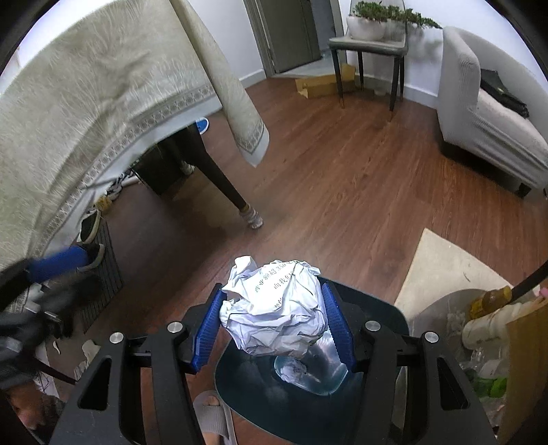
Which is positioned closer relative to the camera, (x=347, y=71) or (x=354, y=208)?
(x=354, y=208)

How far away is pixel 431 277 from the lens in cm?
46.9

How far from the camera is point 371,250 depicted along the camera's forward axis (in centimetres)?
56.6

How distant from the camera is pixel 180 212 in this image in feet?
2.74

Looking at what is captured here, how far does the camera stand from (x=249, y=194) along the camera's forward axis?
795 mm

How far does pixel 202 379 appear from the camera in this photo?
0.46 meters

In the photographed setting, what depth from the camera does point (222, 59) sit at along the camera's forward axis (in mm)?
253

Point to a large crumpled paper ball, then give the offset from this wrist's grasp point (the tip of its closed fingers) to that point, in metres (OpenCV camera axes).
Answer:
(277,308), offset (0.001, -0.001, -0.038)

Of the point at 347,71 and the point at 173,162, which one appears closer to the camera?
the point at 173,162

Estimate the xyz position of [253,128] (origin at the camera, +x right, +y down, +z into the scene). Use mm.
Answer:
(-39, -190, 359)

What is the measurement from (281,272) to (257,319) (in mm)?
27

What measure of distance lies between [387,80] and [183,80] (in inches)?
58.27

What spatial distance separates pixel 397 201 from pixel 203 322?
0.73m

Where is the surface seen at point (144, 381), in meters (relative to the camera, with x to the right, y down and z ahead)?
(-0.431, 0.503, 0.462)

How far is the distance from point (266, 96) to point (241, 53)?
1.998 feet

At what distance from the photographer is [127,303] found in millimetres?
642

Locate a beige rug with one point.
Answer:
(442, 270)

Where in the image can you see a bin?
(377, 315)

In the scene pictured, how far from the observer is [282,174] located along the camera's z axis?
81.6 cm

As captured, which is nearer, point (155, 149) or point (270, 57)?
point (155, 149)
